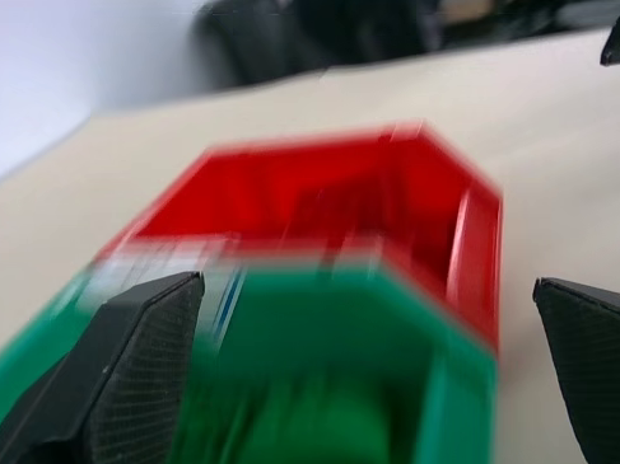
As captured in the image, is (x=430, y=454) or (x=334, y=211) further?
(x=334, y=211)

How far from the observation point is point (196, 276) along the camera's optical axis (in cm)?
10.3

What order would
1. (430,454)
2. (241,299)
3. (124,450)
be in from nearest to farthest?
(124,450)
(430,454)
(241,299)

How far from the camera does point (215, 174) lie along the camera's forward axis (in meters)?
0.308

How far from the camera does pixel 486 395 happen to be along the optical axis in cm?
17.8

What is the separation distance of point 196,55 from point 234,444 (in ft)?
2.761

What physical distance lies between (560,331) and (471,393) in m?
0.096

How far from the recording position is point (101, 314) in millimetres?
75

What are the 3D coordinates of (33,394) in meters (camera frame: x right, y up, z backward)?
(-0.034, -0.020, -0.062)

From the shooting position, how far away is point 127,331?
0.070m

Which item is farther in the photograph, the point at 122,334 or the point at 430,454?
the point at 430,454

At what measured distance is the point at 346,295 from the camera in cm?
18.2

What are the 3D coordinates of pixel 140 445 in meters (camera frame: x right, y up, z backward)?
(-0.024, -0.030, -0.070)

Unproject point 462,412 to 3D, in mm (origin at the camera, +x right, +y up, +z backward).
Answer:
(53, -63, -169)

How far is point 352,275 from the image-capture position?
0.181 meters

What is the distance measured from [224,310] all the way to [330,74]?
23.85 inches

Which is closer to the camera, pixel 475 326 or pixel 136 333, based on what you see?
pixel 136 333

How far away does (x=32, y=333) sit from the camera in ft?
0.647

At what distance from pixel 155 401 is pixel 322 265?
0.116 m

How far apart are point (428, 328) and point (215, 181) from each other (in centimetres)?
17.7

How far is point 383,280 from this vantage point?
179mm

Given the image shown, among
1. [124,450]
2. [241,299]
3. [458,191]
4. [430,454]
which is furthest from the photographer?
[458,191]

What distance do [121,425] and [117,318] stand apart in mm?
15
